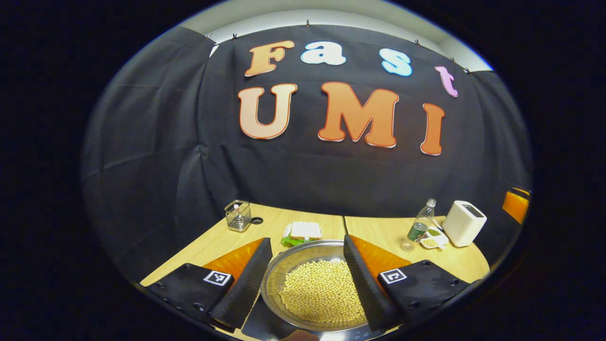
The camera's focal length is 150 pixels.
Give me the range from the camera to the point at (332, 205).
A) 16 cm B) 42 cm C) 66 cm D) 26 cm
C
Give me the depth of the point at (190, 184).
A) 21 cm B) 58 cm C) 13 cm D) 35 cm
B
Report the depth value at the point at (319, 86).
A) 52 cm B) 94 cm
A
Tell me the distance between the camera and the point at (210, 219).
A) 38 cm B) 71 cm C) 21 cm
B
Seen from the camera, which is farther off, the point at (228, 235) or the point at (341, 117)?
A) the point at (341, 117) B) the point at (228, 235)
A
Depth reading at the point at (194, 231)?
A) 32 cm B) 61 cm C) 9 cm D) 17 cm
B
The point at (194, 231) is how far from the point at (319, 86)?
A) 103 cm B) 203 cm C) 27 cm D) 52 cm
A
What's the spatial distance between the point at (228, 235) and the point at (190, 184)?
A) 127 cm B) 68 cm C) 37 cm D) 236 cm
C
